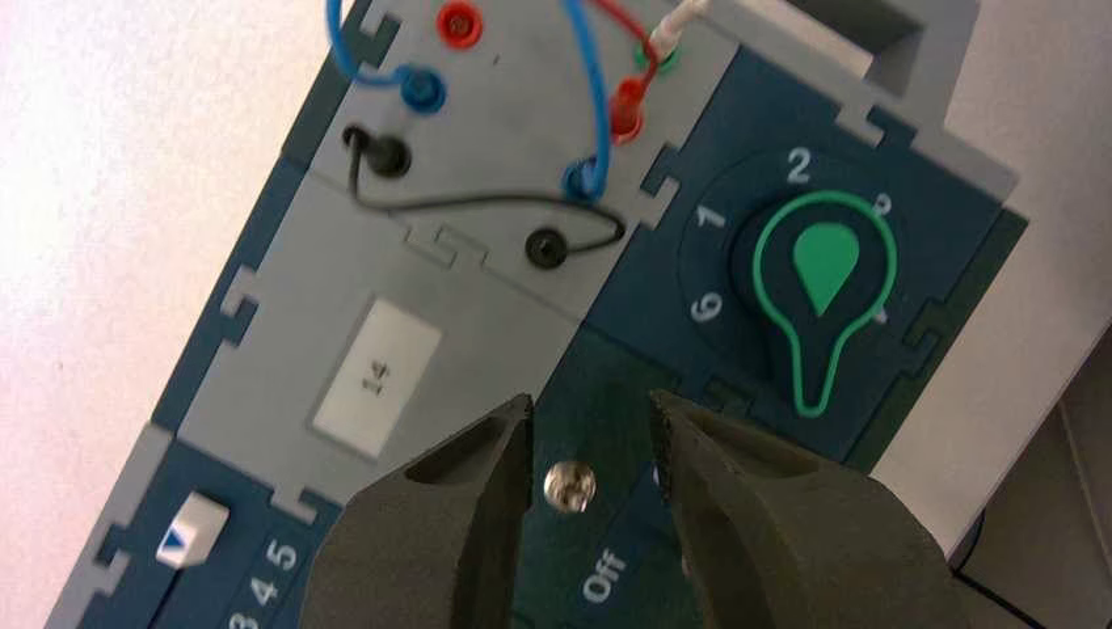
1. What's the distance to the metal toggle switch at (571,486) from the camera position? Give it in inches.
7.5 in
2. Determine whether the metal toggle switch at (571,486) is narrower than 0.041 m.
yes
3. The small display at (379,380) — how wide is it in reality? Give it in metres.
0.025 m
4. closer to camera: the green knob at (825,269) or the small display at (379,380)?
the green knob
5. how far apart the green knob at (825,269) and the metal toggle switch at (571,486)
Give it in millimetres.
104 mm
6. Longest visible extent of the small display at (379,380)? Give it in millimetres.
49 mm
